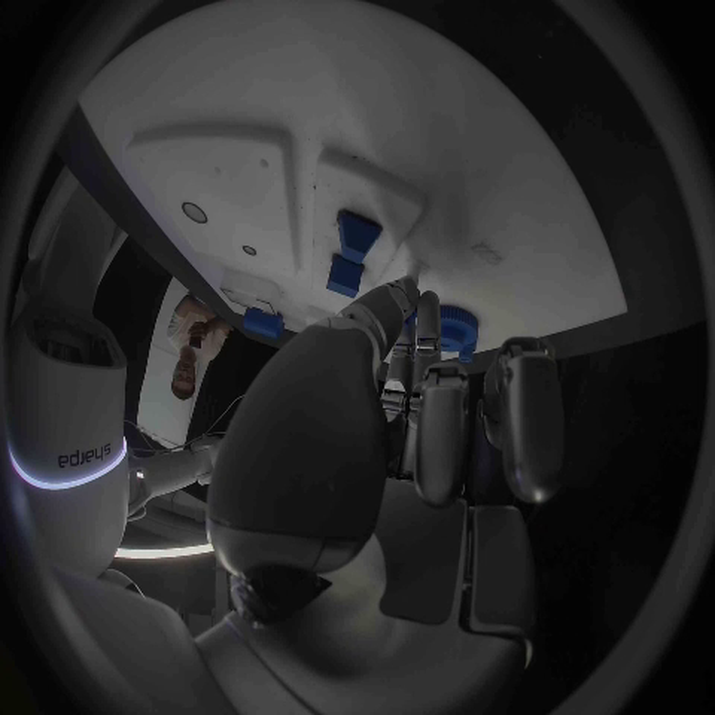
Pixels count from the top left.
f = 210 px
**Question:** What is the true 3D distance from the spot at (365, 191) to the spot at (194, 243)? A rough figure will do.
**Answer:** 0.17 metres.

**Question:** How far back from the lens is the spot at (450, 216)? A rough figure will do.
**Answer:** 0.08 metres.

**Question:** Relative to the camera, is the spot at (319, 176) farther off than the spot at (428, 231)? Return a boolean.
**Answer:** False

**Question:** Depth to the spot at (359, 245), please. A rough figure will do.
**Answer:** 0.09 metres.

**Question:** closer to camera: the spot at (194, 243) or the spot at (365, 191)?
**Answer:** The spot at (365, 191).

